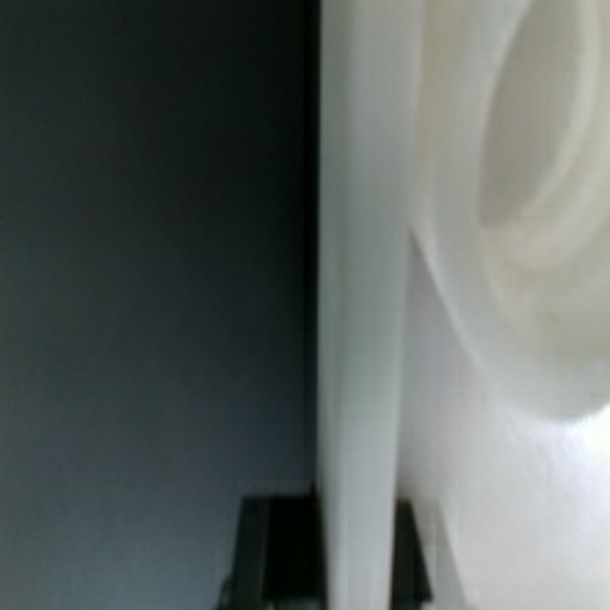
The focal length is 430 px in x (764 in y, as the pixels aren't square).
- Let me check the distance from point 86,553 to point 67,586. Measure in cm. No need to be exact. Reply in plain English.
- Point 86,553 and point 67,586 sit about 1 centimetre from each other.
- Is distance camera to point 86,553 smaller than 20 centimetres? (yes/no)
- yes
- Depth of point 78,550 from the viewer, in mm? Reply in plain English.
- Point 78,550 lies at roughly 118 millimetres from the camera.
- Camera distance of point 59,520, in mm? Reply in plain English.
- The distance between the lens and point 59,520 is 116 millimetres.
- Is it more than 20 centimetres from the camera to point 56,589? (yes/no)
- no
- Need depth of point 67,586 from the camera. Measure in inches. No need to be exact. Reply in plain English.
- The z-distance from the camera to point 67,586 is 5 inches.
